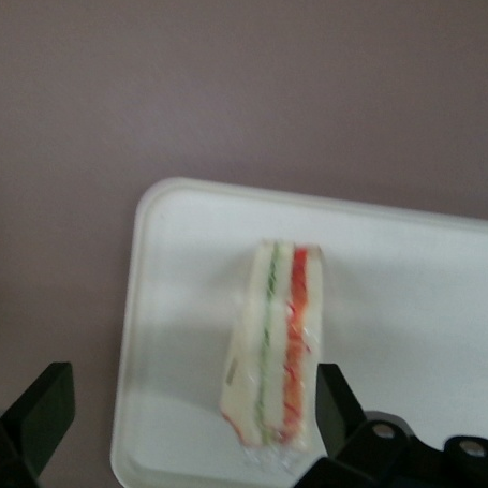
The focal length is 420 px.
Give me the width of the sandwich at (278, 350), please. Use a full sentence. Side to side, the width of the sandwich at (278, 350) is about 65 millimetres.
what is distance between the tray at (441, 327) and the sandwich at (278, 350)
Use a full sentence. The tray at (441, 327) and the sandwich at (278, 350) are 148 millimetres apart.
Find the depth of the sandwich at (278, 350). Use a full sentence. The depth at the sandwich at (278, 350) is 274 millimetres.
